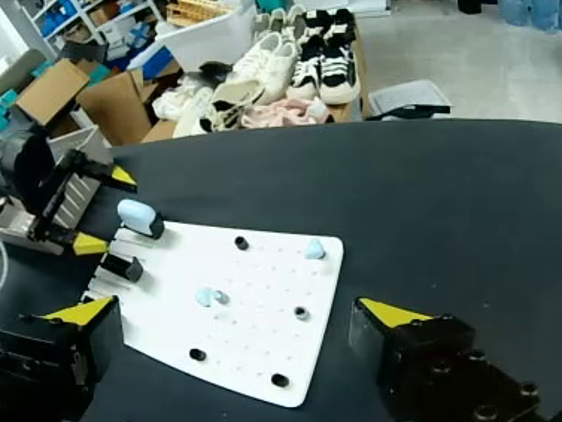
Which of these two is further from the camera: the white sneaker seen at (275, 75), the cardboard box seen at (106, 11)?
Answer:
cardboard box
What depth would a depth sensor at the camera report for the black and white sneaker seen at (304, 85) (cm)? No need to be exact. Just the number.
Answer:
85
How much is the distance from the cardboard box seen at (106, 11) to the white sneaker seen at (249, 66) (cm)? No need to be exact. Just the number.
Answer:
333
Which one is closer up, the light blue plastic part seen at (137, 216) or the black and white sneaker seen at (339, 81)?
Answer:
light blue plastic part
